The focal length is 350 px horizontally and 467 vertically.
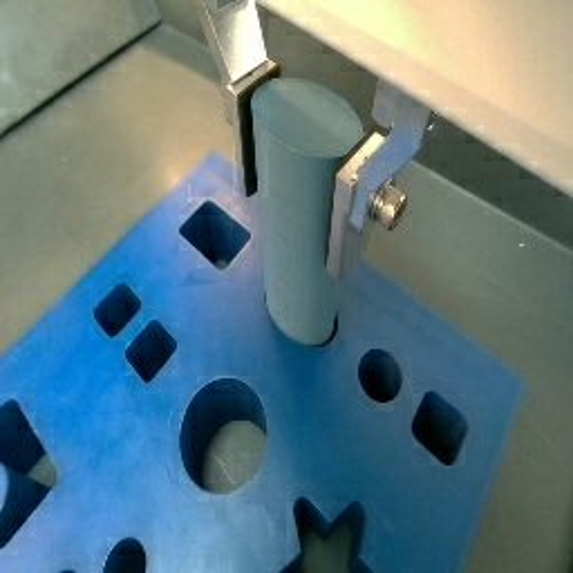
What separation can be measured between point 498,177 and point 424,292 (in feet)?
0.327

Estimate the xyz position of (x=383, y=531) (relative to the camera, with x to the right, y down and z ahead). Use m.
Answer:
(0.045, 0.080, 0.151)

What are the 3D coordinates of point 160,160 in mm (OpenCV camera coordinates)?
(-118, -93, 342)

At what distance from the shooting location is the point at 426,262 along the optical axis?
274 millimetres

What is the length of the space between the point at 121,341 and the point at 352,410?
0.131 metres

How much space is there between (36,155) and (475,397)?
0.417 m

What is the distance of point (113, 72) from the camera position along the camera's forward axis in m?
0.416

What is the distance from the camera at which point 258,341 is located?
0.194 meters

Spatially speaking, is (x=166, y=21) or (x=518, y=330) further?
(x=166, y=21)

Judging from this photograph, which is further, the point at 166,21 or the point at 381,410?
the point at 166,21

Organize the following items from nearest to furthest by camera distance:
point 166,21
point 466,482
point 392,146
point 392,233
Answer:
1. point 392,146
2. point 466,482
3. point 392,233
4. point 166,21

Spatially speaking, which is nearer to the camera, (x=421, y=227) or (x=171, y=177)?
(x=421, y=227)

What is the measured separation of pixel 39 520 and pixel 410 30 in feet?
0.667

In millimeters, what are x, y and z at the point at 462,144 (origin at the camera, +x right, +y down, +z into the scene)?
(150, -88, 286)

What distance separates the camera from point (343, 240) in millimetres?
126

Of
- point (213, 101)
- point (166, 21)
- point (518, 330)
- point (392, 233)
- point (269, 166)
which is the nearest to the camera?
point (269, 166)

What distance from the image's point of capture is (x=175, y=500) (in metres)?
0.160

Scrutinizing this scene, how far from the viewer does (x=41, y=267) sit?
0.946 ft

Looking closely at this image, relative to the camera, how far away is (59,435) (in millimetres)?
176

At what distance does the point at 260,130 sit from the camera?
0.122 m

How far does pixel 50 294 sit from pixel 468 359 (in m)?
0.299

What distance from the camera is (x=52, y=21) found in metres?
0.394

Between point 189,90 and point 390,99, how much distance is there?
344 millimetres
